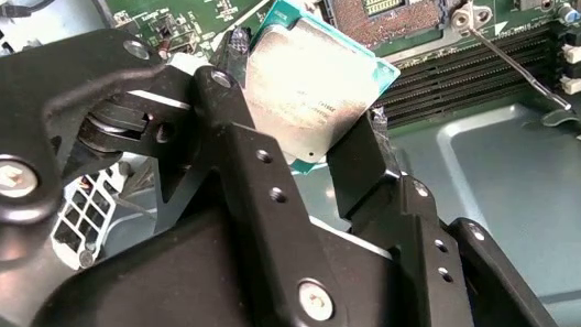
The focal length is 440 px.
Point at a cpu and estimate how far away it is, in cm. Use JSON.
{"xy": [311, 77], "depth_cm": 14.4}
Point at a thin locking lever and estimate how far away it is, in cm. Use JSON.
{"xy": [525, 74], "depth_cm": 19.8}
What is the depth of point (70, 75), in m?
0.086
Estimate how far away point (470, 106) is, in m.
0.265
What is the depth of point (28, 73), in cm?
7.9
